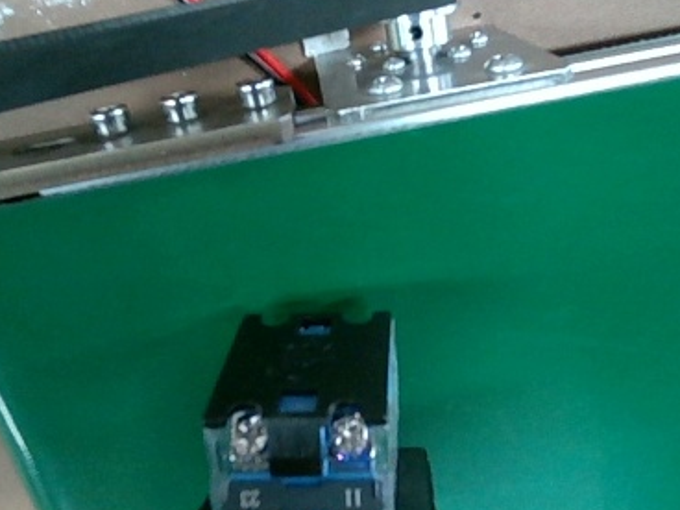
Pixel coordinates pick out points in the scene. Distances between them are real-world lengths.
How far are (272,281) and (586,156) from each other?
0.224 feet

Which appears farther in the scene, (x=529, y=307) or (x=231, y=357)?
(x=529, y=307)

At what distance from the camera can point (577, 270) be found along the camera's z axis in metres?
0.152

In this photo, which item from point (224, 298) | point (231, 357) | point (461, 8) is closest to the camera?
point (231, 357)

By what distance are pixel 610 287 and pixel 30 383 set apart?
0.414 feet

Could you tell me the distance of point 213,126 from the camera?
0.445 feet

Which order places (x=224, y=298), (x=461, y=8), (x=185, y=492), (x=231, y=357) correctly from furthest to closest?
(x=461, y=8) > (x=185, y=492) > (x=224, y=298) > (x=231, y=357)

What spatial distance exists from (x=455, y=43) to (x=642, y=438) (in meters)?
0.106

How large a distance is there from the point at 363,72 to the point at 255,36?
2.5 centimetres

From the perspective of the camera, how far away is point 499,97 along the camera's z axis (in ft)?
0.442

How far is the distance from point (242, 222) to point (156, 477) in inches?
2.68

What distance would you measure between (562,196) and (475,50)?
4.2 cm

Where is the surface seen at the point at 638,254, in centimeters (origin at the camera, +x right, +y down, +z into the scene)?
(6.4, 0.0, 15.2)

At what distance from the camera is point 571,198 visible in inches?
5.68

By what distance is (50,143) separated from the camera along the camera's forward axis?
0.459 feet

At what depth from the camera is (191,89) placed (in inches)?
7.31

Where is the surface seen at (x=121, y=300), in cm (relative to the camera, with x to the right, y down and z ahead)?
(-4.4, 0.9, 14.7)

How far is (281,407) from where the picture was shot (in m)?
0.114

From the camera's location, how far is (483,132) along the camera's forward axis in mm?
136

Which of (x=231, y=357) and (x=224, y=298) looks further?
(x=224, y=298)

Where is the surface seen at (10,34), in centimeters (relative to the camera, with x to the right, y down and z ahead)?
(-8.5, -5.7, 18.6)

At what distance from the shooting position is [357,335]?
134 mm

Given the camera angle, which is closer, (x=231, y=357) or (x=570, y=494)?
(x=231, y=357)
